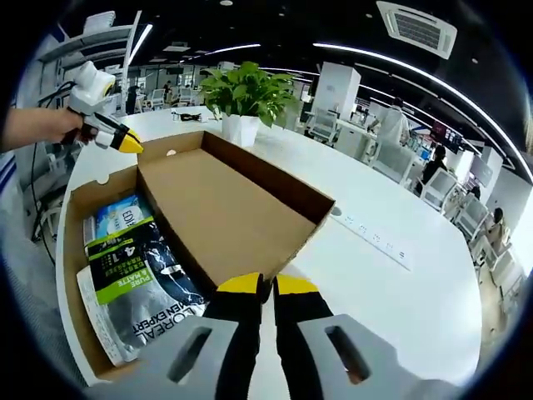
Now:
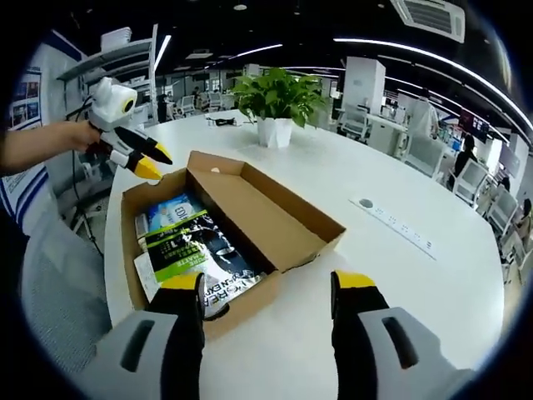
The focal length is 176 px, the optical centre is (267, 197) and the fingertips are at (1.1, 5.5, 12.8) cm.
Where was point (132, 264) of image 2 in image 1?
[74, 280]
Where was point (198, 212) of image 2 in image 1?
[145, 219]
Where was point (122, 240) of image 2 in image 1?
[64, 250]
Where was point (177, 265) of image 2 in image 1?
[118, 285]
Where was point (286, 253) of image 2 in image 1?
[237, 266]
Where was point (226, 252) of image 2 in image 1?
[172, 270]
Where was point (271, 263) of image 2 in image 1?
[213, 284]
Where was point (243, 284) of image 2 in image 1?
[192, 312]
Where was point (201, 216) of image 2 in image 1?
[147, 223]
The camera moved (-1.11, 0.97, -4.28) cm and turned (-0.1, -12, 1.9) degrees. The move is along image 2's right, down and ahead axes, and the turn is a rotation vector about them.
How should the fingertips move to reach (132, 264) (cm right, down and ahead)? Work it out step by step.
Same point in image 1: (74, 280)
Lens distortion: too large to triangulate
Estimated depth ≈ 17.2 cm
Right of the camera ≈ -18.0 cm
Down from the camera ≈ 9.0 cm
Offset = (right, down, depth) − fingertips = (-18.0, 9.0, 17.2) − (1.1, 5.5, 12.8) = (-19.1, 3.5, 4.4) cm
Is that point where the fingertips would close? no
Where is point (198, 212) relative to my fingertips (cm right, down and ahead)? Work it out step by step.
Same point in image 1: (145, 219)
Lens distortion: too large to triangulate
Estimated depth ≈ 27.4 cm
Right of the camera ≈ -11.3 cm
Down from the camera ≈ 2.5 cm
Offset = (right, down, depth) − fingertips = (-11.3, 2.5, 27.4) − (1.1, 5.5, 12.8) = (-12.4, -3.0, 14.6) cm
Is that point where the fingertips would close? no
